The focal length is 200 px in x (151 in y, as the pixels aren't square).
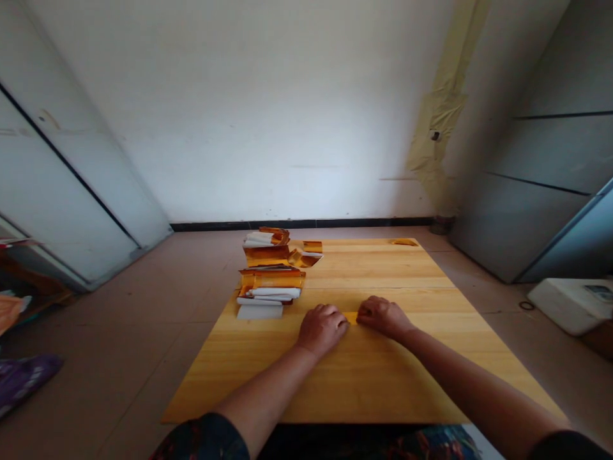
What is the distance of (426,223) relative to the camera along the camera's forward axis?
1743 millimetres

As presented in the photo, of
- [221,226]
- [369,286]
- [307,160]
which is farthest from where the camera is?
[221,226]

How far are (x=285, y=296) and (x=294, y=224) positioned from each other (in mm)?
1440

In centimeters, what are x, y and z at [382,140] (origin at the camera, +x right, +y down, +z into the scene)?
(53.8, -84.3, 136.8)

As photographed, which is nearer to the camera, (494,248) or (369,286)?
(369,286)

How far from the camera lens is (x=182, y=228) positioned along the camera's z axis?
2.04 metres

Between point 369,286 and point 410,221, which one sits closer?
point 369,286

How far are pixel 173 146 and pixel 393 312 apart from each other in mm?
1943

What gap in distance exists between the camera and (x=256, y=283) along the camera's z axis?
0.57 m

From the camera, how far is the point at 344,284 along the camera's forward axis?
1.805 ft

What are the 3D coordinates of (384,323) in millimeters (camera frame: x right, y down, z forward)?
(150, 238, 379)

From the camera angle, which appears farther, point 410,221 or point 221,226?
point 221,226

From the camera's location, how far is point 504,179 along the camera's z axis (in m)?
1.03

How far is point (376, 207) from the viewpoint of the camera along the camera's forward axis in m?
1.76

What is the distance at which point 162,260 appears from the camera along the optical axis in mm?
1640

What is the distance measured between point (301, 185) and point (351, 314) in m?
1.45

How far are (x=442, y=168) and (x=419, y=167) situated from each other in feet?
0.55

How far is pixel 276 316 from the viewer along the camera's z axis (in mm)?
480

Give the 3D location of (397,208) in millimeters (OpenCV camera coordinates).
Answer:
(831, -265, 1761)

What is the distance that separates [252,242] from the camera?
667 mm

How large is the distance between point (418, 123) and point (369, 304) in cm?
154.8

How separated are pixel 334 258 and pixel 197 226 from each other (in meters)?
1.76

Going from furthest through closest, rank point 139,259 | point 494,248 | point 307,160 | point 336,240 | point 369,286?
point 139,259 → point 307,160 → point 494,248 → point 336,240 → point 369,286
